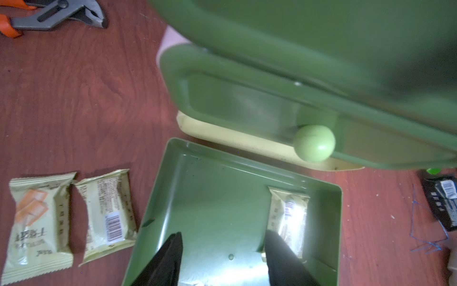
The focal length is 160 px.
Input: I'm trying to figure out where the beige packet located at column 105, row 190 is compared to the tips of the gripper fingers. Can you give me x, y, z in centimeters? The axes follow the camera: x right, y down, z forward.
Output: [-12.8, -0.6, 7.5]
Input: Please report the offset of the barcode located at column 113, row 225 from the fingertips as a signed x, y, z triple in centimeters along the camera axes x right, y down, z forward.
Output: [-11.6, 2.8, 6.9]
